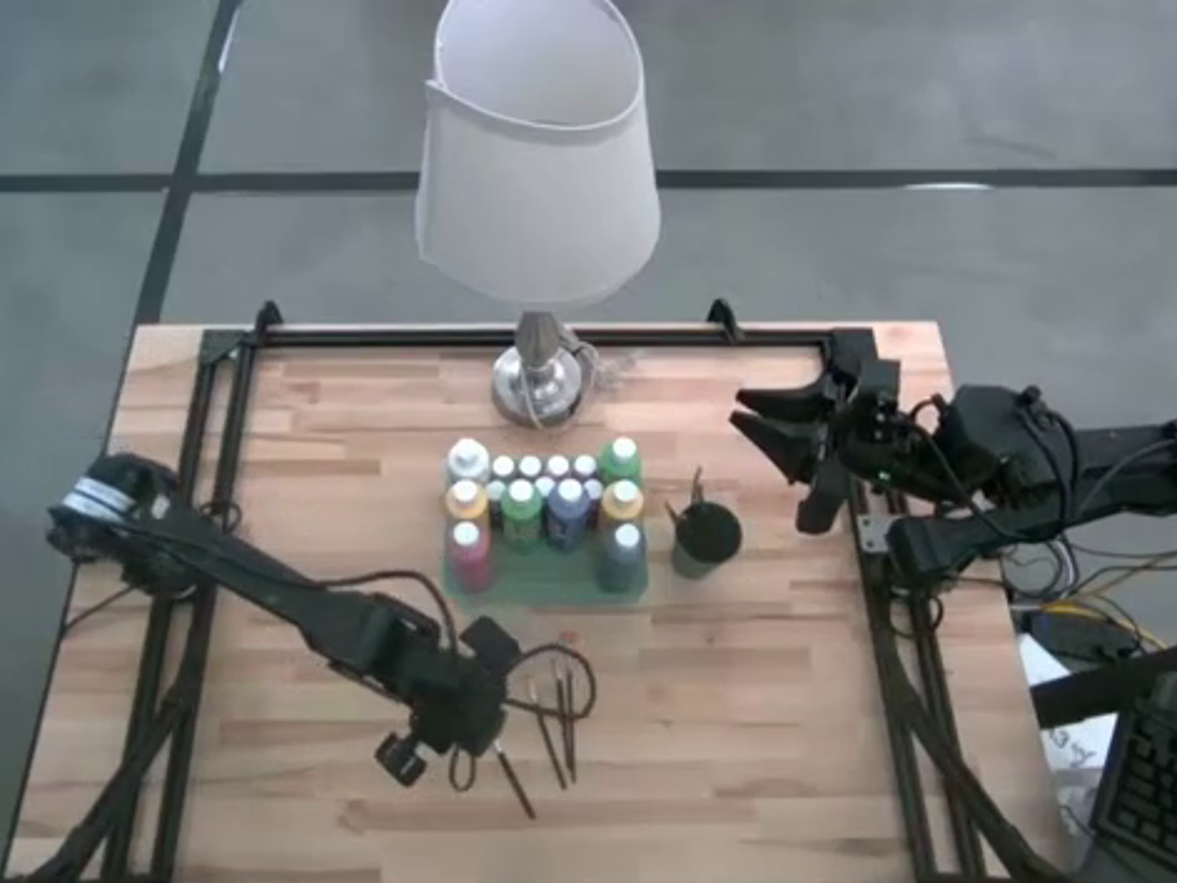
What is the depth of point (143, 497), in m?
0.698
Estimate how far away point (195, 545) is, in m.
0.651
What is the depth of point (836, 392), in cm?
70.7
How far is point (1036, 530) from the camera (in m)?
0.842
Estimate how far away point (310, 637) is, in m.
0.682
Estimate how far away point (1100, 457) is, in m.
0.681
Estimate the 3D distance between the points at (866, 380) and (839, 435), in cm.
7.2
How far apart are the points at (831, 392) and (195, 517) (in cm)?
55.7
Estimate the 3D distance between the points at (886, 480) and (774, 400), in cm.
11.5
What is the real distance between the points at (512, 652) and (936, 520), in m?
0.499
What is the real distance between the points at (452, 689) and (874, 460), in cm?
41.0
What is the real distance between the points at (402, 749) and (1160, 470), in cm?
75.3
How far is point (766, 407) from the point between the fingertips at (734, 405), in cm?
3.3
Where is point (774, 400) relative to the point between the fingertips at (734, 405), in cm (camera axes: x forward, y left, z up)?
0.0, -3.6, 0.5
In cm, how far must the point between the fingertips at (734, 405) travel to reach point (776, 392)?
4.0
